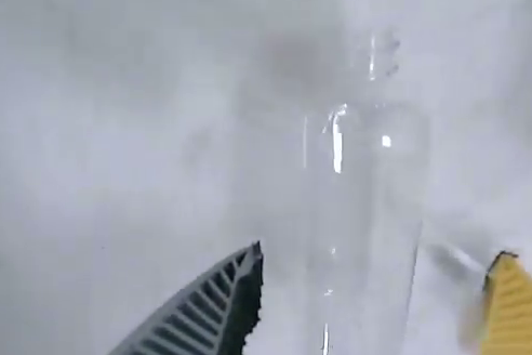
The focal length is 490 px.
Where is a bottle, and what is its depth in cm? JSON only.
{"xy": [363, 141], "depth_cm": 17.2}
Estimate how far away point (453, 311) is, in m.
0.202
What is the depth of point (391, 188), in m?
0.179
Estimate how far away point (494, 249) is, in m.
0.189
